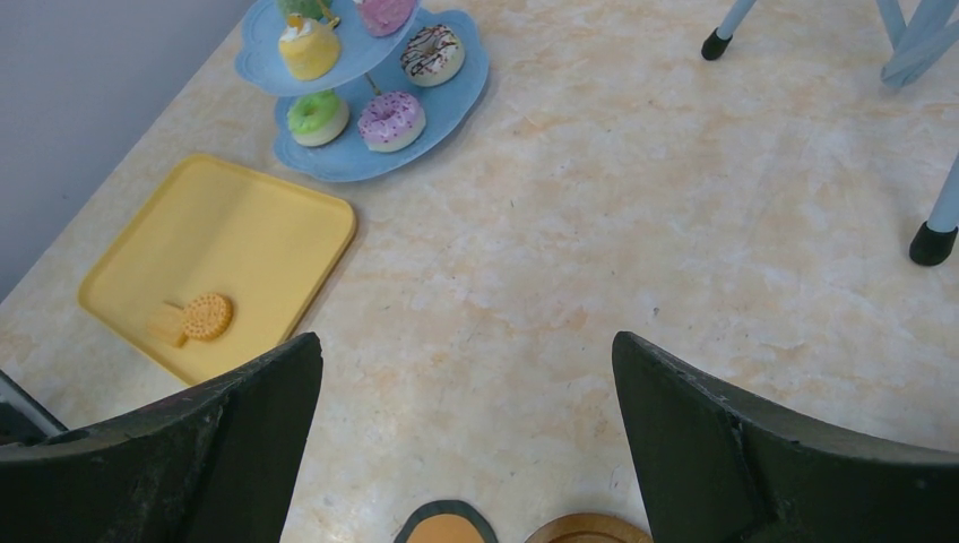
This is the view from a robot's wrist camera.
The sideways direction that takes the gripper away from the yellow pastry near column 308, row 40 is right.
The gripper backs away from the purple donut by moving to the right.
